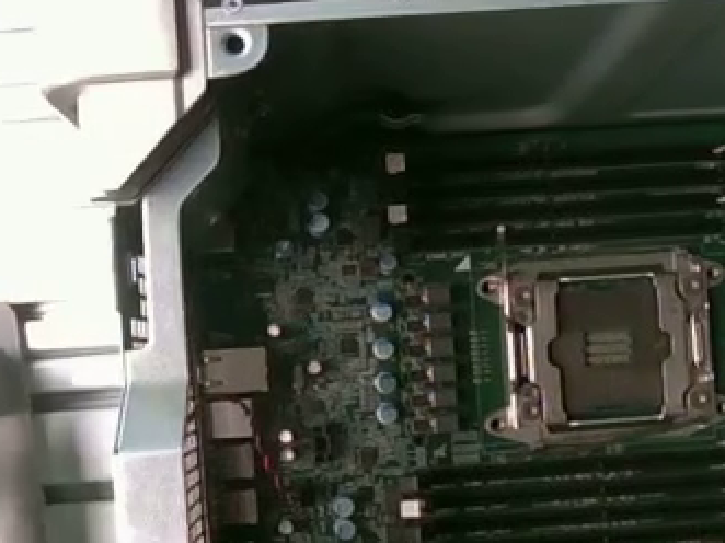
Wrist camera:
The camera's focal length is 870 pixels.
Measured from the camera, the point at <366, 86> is 12.2 in away.
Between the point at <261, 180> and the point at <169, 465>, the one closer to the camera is the point at <169, 465>.
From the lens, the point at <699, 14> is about 10.3 in away.
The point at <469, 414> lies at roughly 13.8 in from the camera.
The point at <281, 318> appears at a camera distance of 13.9 in.
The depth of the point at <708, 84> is 12.9 in.
